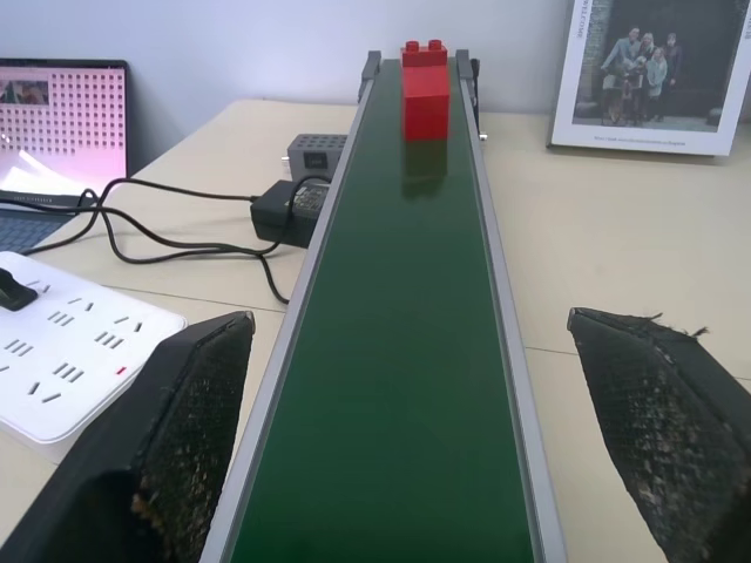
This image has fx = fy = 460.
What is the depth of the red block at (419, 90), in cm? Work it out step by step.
Real size ≈ 3.3 cm
Edges: (403, 90), (450, 90)
Size in the image = 450 − 403 = 47 px
Distance = focal length × real size / size in the image = 460 × 3.3 / 47 = 32.3 cm
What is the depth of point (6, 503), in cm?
21.5
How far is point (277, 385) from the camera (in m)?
0.16
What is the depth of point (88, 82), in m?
0.68
